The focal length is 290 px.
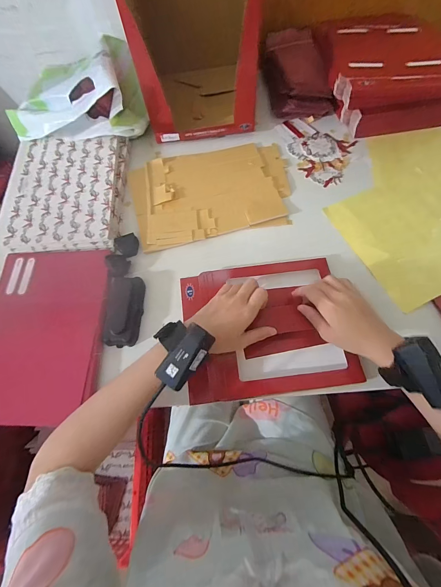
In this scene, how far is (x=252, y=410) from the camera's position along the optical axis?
0.532 m

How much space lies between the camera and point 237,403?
554 millimetres

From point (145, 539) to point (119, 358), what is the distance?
0.217 meters

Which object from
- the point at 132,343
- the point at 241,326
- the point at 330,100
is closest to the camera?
the point at 241,326

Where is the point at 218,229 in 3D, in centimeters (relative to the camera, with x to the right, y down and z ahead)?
(-0.3, -11.1, 49.7)

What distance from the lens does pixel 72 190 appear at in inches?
20.13

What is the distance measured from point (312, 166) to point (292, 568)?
0.582 meters

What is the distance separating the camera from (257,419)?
1.726 ft

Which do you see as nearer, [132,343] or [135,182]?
[132,343]

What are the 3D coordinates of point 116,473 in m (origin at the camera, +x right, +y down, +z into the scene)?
(-0.256, 0.444, 0.706)

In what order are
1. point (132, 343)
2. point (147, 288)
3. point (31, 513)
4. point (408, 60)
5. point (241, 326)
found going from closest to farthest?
point (31, 513) < point (241, 326) < point (132, 343) < point (147, 288) < point (408, 60)

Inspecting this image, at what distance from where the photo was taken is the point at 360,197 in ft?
1.687

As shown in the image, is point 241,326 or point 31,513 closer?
point 31,513

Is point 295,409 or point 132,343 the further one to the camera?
point 295,409

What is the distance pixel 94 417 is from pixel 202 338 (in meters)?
0.157

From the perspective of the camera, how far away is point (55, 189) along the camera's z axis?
0.512 m

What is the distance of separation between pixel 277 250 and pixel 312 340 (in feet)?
0.526

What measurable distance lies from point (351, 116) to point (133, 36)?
417 mm

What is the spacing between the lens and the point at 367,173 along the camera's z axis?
1.762 ft

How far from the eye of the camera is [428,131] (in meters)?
0.582

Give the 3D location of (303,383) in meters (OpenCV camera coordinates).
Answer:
(0.115, 0.126, 0.399)

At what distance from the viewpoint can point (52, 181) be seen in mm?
521

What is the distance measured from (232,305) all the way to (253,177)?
287 millimetres
